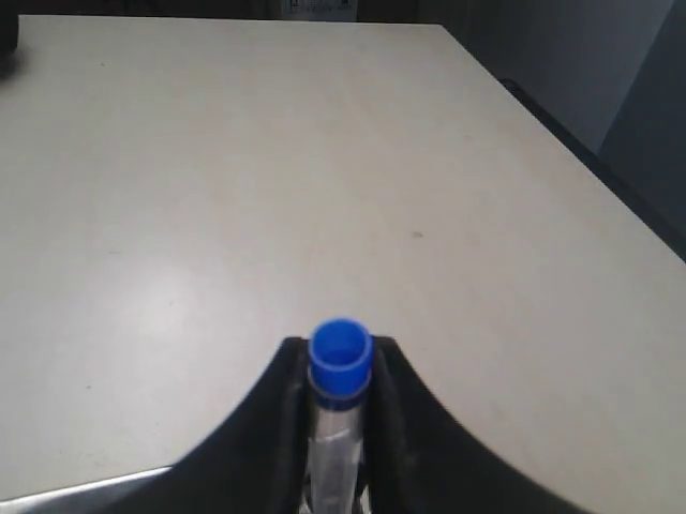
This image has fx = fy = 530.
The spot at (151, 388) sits 0.271 m from the camera.
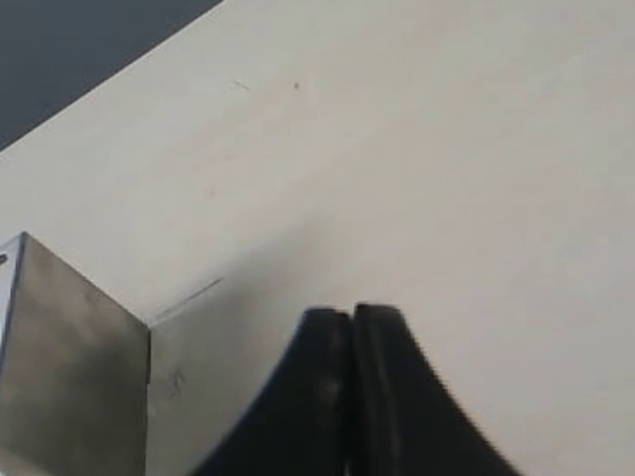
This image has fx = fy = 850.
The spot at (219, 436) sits 0.365 m from the camera.
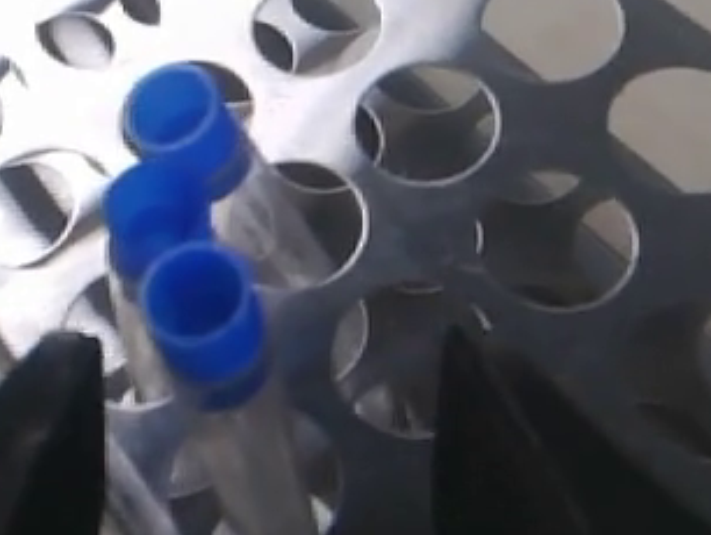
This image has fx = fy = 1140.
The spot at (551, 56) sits 0.283 m from the camera.
